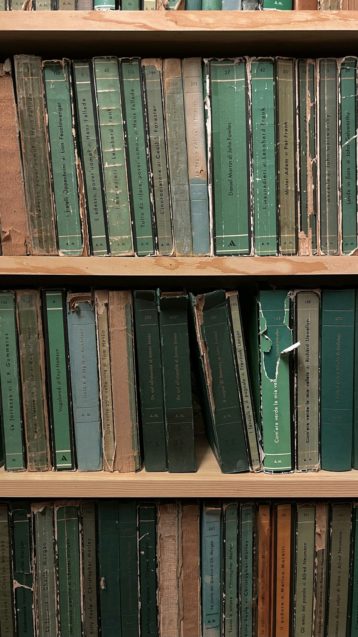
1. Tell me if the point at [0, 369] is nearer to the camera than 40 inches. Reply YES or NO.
YES
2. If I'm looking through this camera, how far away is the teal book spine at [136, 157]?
21.9 inches
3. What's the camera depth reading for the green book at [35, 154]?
21.8 inches
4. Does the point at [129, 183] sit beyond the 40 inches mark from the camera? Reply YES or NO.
NO
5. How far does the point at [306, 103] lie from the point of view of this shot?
21.8 inches
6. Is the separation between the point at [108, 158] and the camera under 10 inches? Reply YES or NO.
NO
